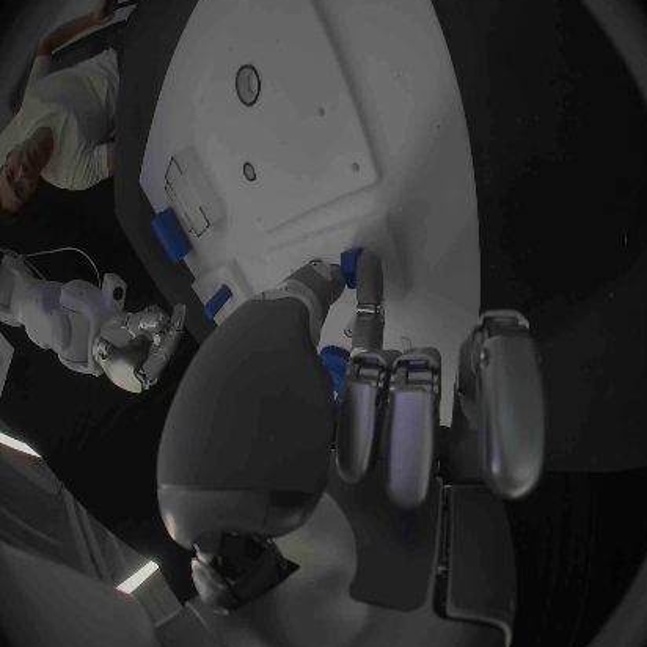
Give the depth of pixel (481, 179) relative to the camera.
Close to 0.085 metres.
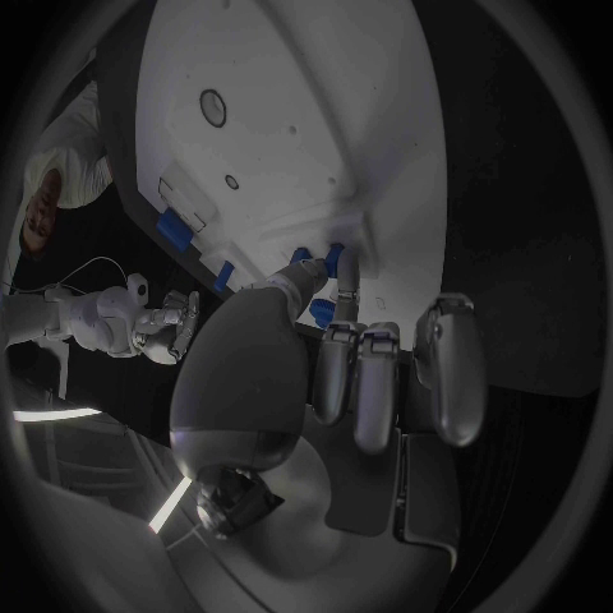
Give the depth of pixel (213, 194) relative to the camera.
Close to 0.149 metres.
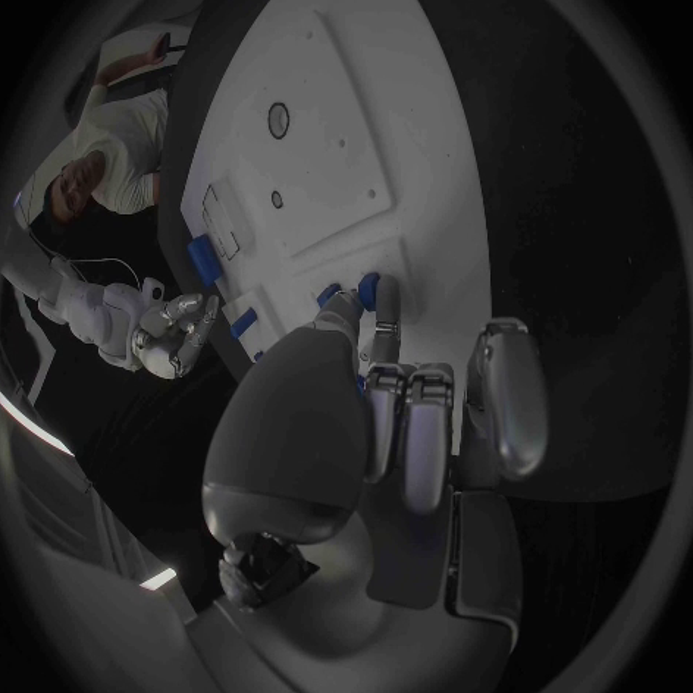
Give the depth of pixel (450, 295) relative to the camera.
Close to 0.121 metres.
